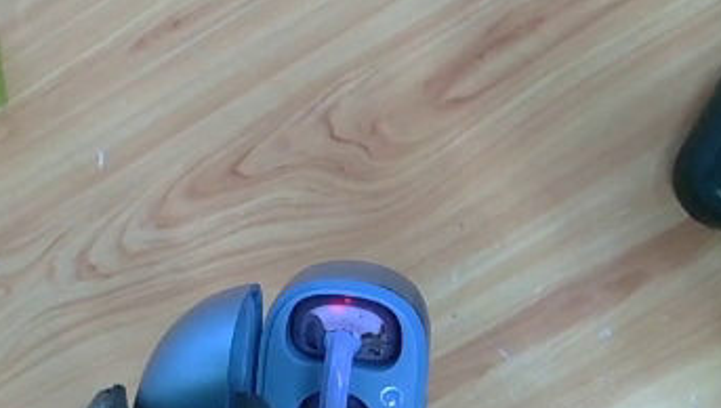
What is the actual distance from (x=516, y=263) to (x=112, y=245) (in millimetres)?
158

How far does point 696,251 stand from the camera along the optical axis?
35.3 cm

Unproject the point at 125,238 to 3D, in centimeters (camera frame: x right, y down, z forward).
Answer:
(-9.6, 1.4, 36.3)

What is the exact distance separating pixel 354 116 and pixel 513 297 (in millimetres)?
92

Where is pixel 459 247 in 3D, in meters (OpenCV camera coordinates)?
(0.036, 0.017, 0.357)

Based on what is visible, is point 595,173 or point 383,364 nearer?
point 383,364

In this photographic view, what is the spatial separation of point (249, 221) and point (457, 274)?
0.083 meters

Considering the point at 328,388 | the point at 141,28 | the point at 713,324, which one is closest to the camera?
the point at 328,388

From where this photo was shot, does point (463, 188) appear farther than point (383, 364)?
Yes

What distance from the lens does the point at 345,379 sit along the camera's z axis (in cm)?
14.3

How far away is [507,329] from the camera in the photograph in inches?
13.79

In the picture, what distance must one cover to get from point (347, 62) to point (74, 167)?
11.9 centimetres

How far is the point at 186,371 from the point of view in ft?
0.422

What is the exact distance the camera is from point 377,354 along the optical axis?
0.147 metres

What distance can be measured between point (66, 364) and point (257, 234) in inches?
3.73

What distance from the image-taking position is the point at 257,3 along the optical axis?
0.379m

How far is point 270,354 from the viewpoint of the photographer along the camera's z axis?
14.4cm

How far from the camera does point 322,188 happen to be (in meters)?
0.363

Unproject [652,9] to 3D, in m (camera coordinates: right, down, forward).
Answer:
(0.105, -0.070, 0.371)

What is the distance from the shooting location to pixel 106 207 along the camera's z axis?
36.6 cm

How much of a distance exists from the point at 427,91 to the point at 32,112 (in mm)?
163

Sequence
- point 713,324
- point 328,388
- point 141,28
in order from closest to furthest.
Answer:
point 328,388, point 713,324, point 141,28
